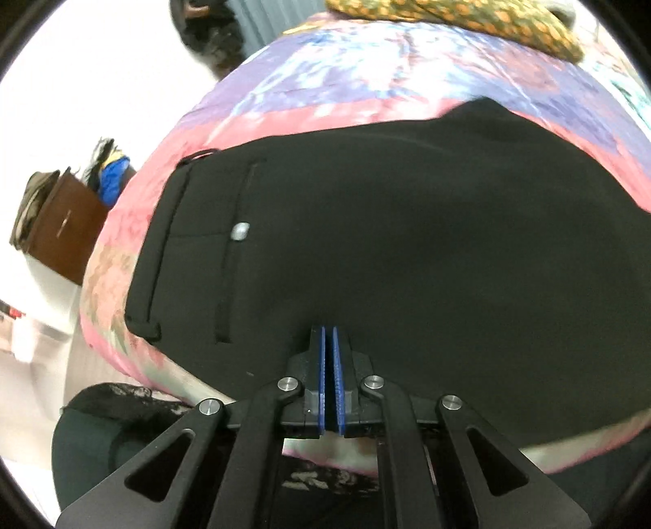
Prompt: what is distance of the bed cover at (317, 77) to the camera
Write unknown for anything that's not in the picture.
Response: 32 centimeters

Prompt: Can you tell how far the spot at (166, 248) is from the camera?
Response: 16 centimeters

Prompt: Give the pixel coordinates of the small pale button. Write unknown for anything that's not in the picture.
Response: (239, 232)

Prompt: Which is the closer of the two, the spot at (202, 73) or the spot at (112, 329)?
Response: the spot at (112, 329)

